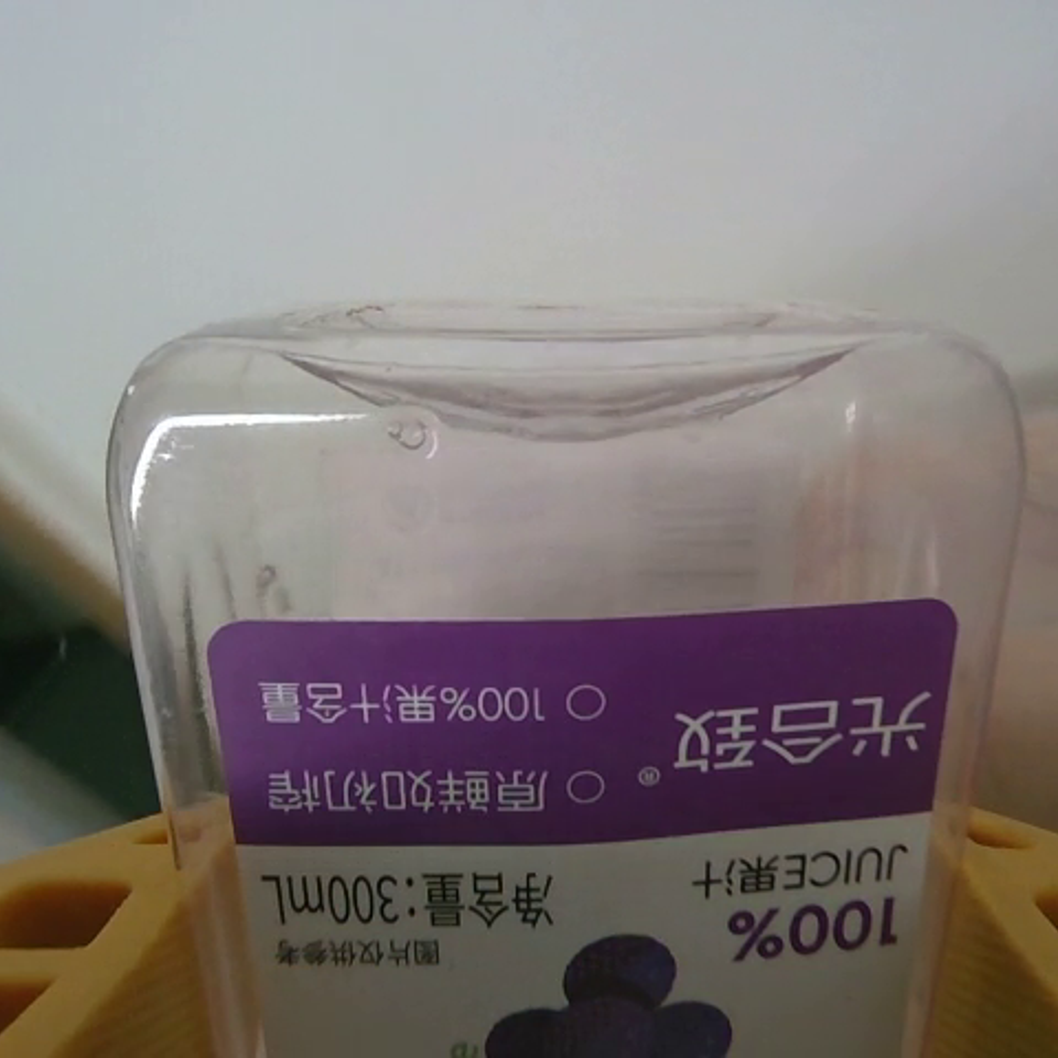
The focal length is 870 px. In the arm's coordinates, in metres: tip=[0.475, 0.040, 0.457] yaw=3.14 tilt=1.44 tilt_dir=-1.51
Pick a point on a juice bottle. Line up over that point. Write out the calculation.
Juice bottle: at (583, 664)
Spot straight below the gripper: (583, 836)
Error right in the image ≈ 0.018 m
Error up in the image ≈ -0.012 m (measured in the arm's xy plane; from this camera angle, the point appears above the landing spot)
Image right, in the arm's axes = (cos(yaw), sin(yaw)) = (cos(3.14), sin(3.14)) = (-1.000, 0.002)
Image up, in the arm's axes = (-sin(yaw), cos(yaw)) = (-0.002, -1.000)
Move = error right × image right + error up × image up = 0.018 × (-1.000, 0.002) + (-0.012) × (-0.002, -1.000) = (-0.018, 0.012) m
Target = tip + move = (0.475, 0.040) + (-0.018, 0.012) = (0.457, 0.052) m
Length of the move = √((-0.018)² + 0.012²) = 0.022 m
Lined up before the move (within 0.02 m)? 0.022 ≥ 0.02, so no
